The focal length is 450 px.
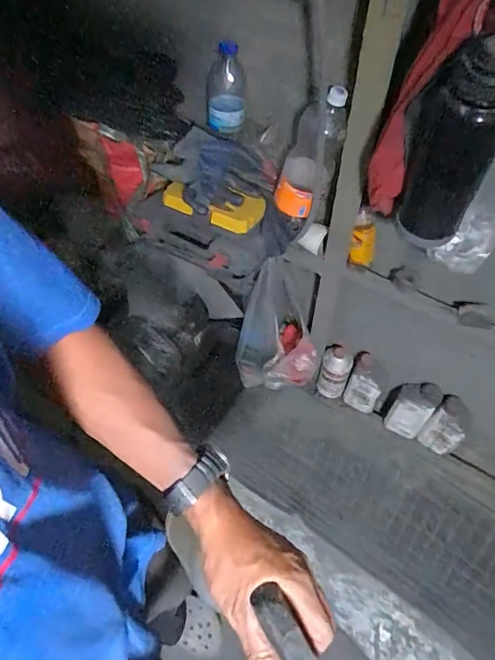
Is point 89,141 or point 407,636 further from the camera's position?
point 407,636

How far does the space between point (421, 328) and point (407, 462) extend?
1.435 feet

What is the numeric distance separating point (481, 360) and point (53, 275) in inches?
37.68

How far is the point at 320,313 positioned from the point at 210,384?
392mm

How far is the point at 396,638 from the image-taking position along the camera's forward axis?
1.111 meters

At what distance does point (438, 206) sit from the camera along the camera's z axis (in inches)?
25.22

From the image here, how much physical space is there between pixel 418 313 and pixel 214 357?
55.5 centimetres

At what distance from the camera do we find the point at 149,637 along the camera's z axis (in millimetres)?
477

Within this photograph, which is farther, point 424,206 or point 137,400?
point 424,206

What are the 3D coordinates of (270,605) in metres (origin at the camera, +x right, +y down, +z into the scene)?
(0.017, 0.213, 0.362)

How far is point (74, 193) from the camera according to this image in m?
1.032

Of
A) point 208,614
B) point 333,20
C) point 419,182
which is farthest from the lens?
point 208,614

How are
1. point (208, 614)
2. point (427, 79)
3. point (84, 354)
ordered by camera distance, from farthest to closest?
point (208, 614), point (427, 79), point (84, 354)

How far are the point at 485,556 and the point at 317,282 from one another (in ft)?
2.659

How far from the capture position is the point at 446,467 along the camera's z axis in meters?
1.262

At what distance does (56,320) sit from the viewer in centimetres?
34.5

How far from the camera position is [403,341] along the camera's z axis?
1.091 metres

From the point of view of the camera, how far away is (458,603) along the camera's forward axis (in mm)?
1139

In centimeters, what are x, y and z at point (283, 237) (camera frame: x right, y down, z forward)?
(7.0, -18.3, 87.5)

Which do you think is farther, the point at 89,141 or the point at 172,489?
the point at 89,141

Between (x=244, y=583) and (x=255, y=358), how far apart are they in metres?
0.854

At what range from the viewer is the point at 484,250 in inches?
27.25

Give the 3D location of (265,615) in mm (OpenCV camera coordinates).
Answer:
(13, 220, 363)
